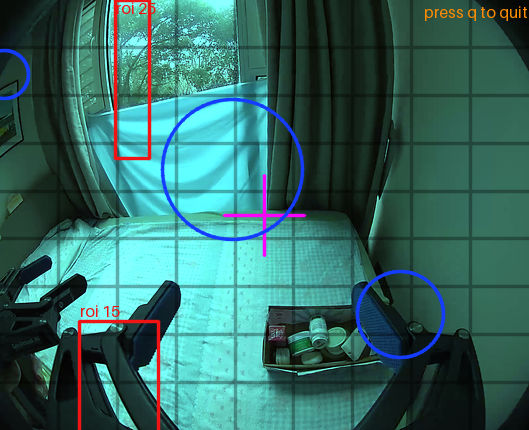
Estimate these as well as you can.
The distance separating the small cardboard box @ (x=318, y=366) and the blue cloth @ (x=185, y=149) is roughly 1.157 m.
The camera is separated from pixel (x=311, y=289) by 0.659 m.
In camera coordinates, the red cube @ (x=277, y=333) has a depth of 0.457 m.
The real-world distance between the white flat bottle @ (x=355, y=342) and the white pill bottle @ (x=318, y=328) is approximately 0.111 m.
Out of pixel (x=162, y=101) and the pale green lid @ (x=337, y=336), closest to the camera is the pale green lid @ (x=337, y=336).
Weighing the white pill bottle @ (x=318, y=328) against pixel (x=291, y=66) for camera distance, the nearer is the white pill bottle @ (x=318, y=328).
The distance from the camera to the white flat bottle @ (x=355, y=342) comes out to 0.415 m.
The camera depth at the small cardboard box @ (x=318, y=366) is 0.383 m.
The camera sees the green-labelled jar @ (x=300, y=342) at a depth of 0.463 m.
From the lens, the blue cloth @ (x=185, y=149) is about 1.035 m away.
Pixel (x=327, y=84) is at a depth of 0.642 m.
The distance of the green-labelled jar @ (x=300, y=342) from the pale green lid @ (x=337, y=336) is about 0.099 m.
